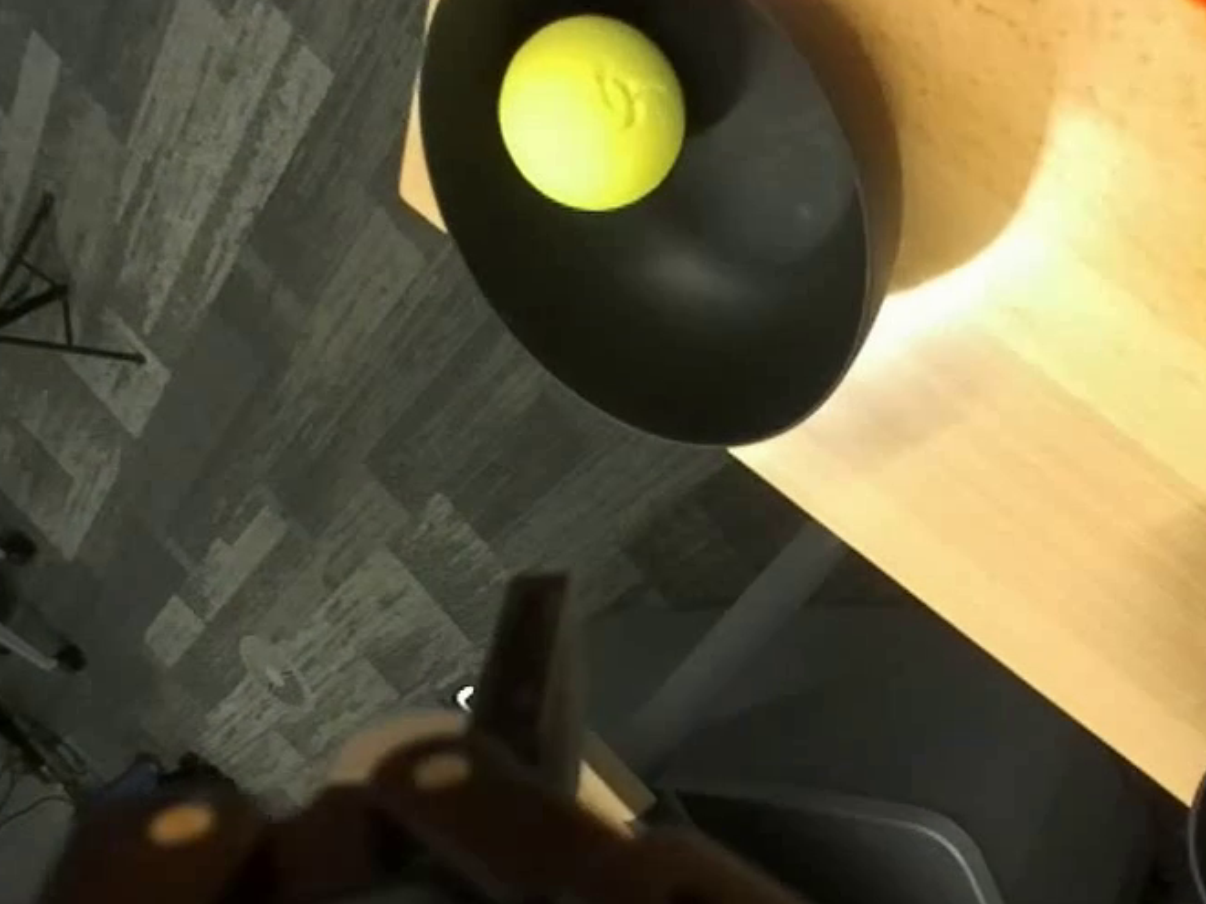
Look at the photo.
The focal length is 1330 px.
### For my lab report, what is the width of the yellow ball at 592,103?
approximately 5.8 centimeters

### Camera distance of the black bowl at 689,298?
approximately 49.9 centimeters

